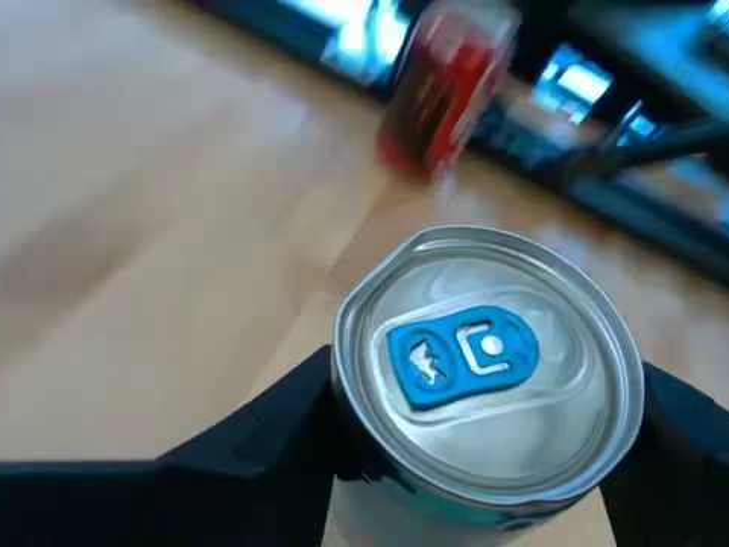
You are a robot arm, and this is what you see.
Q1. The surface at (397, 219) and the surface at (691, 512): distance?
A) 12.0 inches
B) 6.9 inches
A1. A

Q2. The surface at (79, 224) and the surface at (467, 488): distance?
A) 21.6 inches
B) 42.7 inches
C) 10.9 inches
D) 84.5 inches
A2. C

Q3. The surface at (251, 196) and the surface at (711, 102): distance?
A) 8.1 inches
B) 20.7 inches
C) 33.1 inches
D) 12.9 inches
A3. B

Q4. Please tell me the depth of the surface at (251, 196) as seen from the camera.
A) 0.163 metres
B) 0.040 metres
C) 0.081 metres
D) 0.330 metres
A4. D

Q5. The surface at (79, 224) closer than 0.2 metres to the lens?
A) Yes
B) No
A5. B

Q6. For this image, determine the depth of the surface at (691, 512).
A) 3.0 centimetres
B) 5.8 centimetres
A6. B

